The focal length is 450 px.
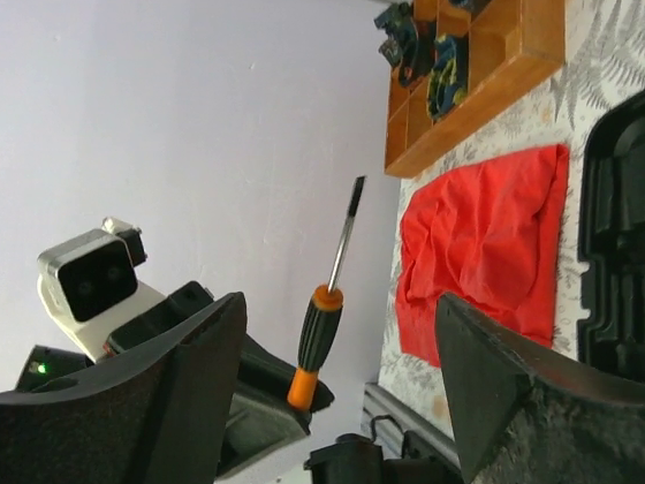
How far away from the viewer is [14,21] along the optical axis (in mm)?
705

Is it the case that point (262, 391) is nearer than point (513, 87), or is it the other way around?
point (262, 391)

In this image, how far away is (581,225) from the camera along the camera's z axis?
0.31 metres

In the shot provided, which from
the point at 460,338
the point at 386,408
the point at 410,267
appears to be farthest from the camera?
the point at 386,408

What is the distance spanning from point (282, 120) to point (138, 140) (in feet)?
0.77

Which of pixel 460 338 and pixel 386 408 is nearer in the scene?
pixel 460 338

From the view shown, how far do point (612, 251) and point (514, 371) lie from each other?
0.27 metres

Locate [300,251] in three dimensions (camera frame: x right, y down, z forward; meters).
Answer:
(-0.038, 0.017, 0.779)

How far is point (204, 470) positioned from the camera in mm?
110

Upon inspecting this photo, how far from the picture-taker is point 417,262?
1.911 ft

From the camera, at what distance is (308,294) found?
77.9cm

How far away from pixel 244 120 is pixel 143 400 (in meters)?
0.74

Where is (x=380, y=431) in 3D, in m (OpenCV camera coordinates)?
(0.090, 0.294, 0.690)

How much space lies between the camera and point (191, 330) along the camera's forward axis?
0.359 feet

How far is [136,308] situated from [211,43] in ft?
2.05

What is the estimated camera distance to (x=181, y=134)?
2.452 ft

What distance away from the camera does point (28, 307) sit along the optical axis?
0.69 m

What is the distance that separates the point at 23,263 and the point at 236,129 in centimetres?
38.6

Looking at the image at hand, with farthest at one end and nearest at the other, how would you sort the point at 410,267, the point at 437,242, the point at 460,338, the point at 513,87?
the point at 410,267, the point at 437,242, the point at 513,87, the point at 460,338

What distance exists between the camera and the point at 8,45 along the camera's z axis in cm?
70.2

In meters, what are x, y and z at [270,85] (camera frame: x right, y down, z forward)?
(-0.089, -0.267, 0.780)

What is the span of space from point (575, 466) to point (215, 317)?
0.09 metres

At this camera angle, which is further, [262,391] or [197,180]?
[197,180]
